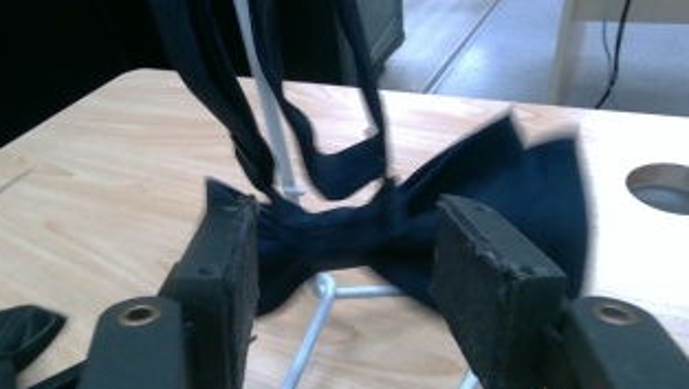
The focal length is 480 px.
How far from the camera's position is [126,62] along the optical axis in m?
1.290

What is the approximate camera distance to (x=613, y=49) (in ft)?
4.495

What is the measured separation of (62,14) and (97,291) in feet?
3.557

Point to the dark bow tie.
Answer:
[476,172]

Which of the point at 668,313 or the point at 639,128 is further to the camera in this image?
the point at 639,128

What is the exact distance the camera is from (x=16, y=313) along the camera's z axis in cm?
25.6

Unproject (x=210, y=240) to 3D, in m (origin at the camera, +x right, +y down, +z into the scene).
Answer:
(-0.024, 0.008, 0.085)

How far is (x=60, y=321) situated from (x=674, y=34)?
2.203 meters

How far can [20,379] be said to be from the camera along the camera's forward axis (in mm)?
235

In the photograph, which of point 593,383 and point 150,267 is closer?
point 593,383

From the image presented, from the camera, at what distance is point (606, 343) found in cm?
6.5

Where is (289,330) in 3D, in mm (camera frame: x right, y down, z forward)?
(-29, 70, 243)

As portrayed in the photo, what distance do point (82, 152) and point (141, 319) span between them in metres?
0.413

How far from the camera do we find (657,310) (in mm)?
230

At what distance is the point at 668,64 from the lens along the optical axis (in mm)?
1685

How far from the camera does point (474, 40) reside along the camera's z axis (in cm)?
207.2

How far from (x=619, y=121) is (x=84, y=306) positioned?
37.6cm

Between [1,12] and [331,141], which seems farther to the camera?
[1,12]
